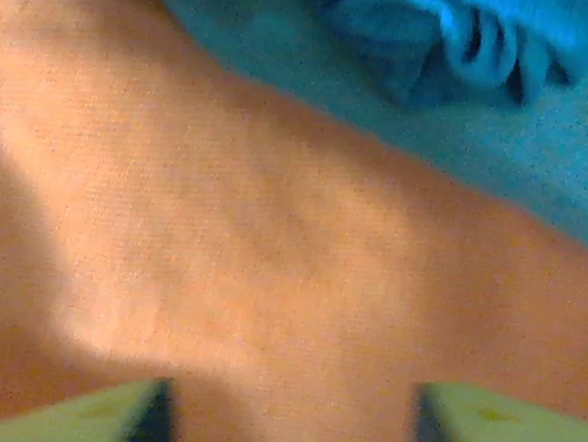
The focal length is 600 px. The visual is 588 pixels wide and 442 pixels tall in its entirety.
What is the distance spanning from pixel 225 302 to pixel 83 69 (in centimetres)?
5.9

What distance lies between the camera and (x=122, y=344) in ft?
0.448

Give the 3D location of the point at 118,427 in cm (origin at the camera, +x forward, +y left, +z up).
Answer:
(7.6, 2.2, -2.6)

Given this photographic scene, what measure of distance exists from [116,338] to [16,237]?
0.032 m

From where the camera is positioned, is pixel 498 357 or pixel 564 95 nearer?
pixel 498 357

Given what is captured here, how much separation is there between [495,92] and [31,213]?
0.390 ft

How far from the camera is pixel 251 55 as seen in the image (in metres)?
0.161

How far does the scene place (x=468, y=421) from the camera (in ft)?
0.253

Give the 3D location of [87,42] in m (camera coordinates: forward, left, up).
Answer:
(0.123, 0.043, 0.038)

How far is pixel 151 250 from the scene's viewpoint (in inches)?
5.20

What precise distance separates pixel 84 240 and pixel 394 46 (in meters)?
0.089

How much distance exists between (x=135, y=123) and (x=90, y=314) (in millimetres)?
44

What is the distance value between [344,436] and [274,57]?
0.100 metres

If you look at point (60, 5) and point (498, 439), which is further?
point (60, 5)

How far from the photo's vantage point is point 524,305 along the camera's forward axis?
0.514ft

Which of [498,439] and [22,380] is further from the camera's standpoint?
[22,380]

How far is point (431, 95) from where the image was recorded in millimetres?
167

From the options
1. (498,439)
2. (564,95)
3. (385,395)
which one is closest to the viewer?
(498,439)

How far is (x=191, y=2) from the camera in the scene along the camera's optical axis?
15.8cm

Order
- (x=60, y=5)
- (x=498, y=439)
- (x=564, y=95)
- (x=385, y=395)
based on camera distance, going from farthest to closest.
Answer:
1. (x=564, y=95)
2. (x=385, y=395)
3. (x=60, y=5)
4. (x=498, y=439)

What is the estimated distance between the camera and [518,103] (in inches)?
6.37

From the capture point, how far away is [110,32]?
4.87 inches

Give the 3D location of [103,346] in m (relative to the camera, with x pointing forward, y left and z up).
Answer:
(0.137, 0.043, -0.028)
